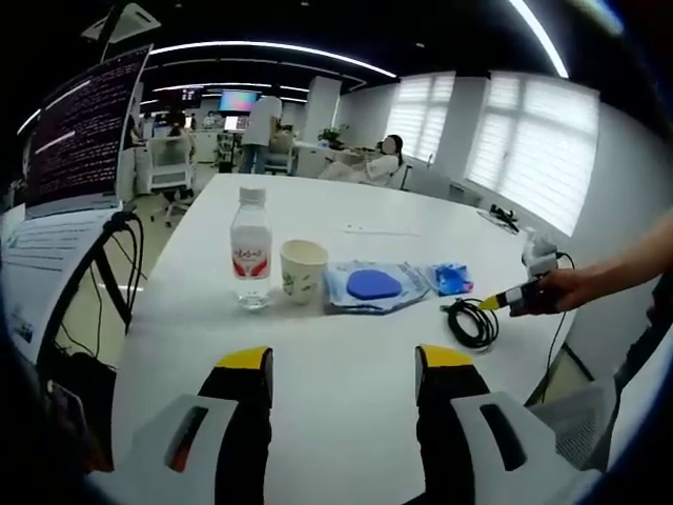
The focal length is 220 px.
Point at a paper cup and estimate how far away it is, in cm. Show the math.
Location: (305, 283)
Edges: (304, 241), (304, 303)
Size in the image = 303 - 241 = 62 px
Real size ≈ 9.6 cm
Distance = focal length × real size / size in the image = 220 × 9.6 / 62 = 34.1 cm
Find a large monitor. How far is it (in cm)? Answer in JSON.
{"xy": [232, 100], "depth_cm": 231.3}
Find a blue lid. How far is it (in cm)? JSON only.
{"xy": [368, 284], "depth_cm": 40.1}
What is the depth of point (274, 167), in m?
2.924
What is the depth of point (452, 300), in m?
0.429
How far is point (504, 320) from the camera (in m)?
0.394
